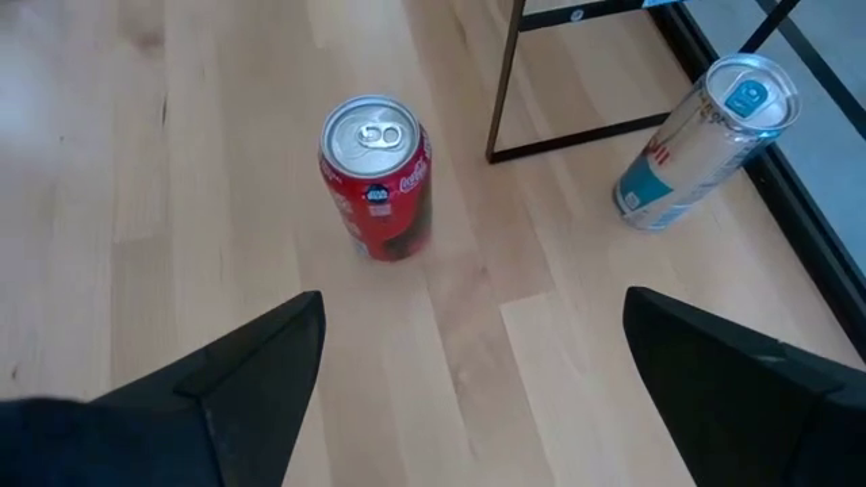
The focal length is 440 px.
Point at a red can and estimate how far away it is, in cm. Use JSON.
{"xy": [374, 148], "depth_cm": 23.4}
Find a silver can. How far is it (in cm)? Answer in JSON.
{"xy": [738, 108], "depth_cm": 23.4}
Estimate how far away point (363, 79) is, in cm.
40.9
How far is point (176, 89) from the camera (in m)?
0.403
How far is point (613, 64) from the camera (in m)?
0.418
